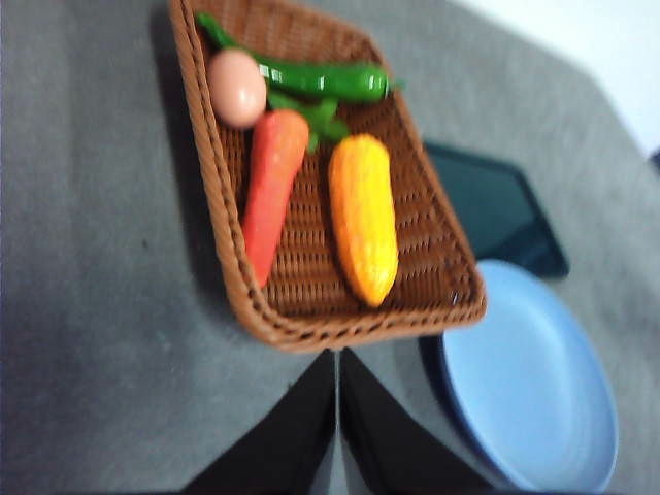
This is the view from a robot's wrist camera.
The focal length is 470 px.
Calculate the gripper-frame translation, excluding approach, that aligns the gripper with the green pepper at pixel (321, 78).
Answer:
left: 0.015 metres, then up: 0.066 metres
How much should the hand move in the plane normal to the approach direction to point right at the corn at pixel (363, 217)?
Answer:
right: 0.017 metres, then down: 0.023 metres
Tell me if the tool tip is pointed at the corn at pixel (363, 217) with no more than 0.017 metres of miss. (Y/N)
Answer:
N
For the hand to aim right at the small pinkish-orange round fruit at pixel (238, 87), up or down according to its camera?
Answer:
up
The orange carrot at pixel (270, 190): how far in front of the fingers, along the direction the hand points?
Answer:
0.196 metres
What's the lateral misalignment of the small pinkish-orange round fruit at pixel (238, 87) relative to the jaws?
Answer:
left: 0.070 metres
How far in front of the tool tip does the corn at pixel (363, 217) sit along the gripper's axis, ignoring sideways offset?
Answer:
0.208 metres
